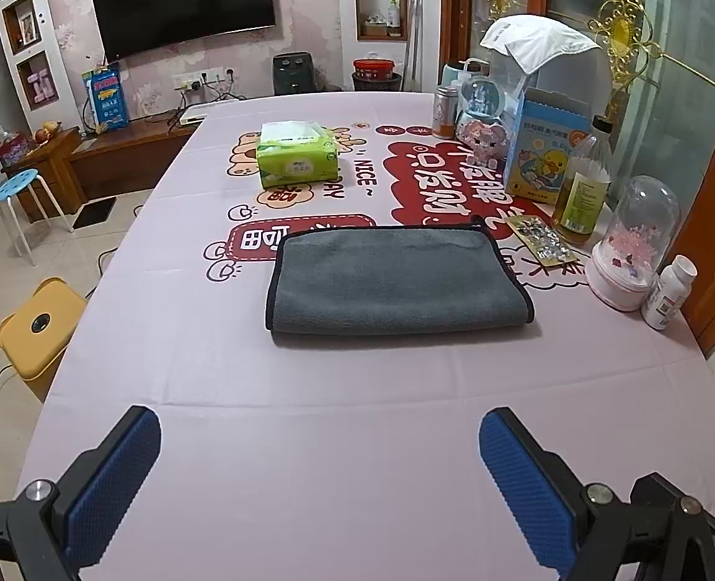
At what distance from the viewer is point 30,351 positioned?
0.72 m

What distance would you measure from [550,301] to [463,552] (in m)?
0.33

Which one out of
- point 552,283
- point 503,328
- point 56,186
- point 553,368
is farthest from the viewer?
point 56,186

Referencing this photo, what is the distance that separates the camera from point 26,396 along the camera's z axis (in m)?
1.07

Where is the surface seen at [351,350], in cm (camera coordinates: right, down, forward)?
(-0.6, 6.3, 40.2)

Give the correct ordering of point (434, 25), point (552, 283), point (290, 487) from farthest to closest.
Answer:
1. point (434, 25)
2. point (552, 283)
3. point (290, 487)

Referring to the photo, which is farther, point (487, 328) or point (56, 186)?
point (56, 186)

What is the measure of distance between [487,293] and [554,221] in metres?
0.24

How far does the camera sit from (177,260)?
503 millimetres

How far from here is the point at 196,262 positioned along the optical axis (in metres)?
0.50

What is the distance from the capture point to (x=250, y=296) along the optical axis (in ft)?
1.49

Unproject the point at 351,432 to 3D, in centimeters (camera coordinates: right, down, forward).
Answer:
(-0.4, 13.1, 33.6)

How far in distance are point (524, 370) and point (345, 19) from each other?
2145 millimetres

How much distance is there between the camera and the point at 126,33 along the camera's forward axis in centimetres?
162.0

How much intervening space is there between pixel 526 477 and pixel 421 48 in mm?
2263

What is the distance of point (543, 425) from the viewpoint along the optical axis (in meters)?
0.34

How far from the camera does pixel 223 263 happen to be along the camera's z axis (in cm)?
49.7

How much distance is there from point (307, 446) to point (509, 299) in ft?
0.89

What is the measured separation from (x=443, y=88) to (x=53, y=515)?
33.90 inches

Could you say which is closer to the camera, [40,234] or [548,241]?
[548,241]

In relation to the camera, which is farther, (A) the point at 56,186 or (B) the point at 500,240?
(A) the point at 56,186

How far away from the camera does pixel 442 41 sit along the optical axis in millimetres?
1485

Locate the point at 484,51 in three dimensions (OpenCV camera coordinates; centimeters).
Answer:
(56.1, -100.7, 132.6)
